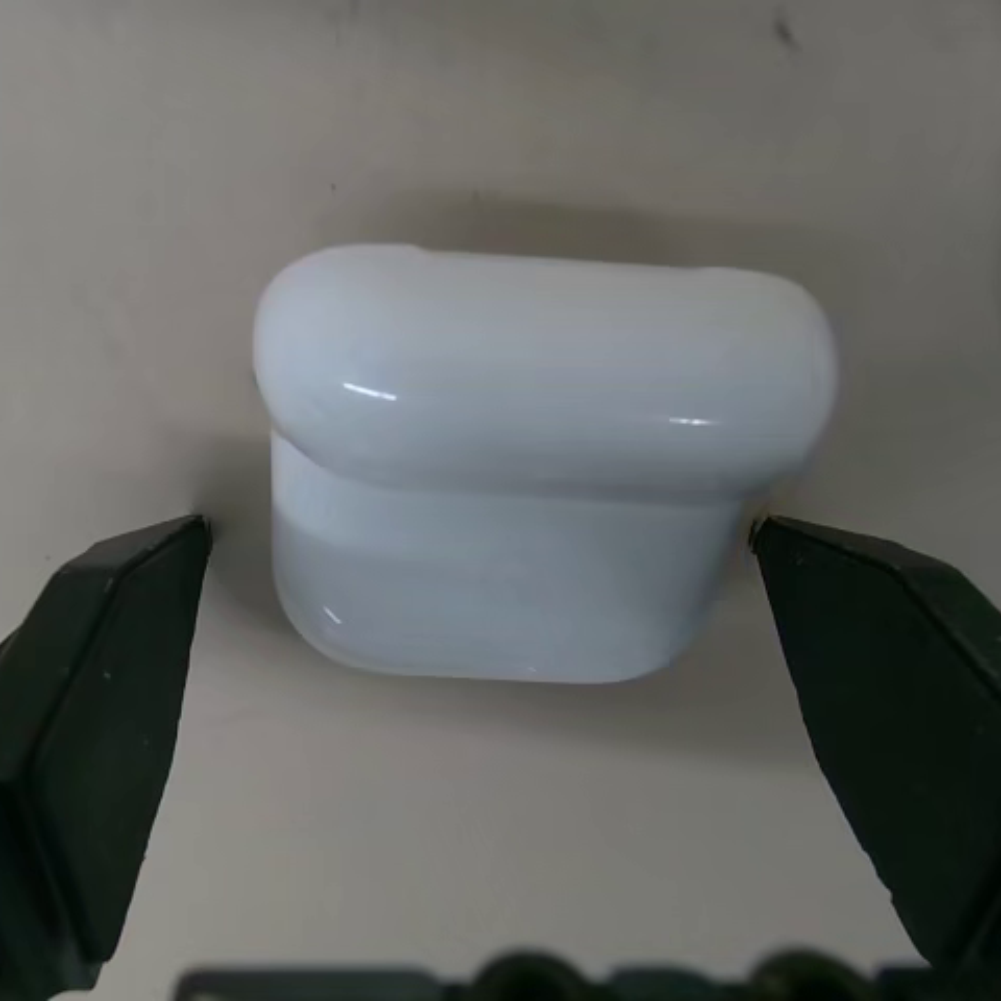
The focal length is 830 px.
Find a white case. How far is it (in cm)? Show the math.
Position in the image: (539, 491)
Endpoints: (271, 451), (769, 486)
Size in the image = √((769 − 271)² + (486 − 451)²) = 499 px
Actual size ≈ 4.7 cm
Depth = focal length × actual size / size in the image = 830 × 4.7 / 499 = 7.8 cm
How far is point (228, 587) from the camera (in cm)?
10.0
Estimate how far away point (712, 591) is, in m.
0.088
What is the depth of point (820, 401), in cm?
6.8
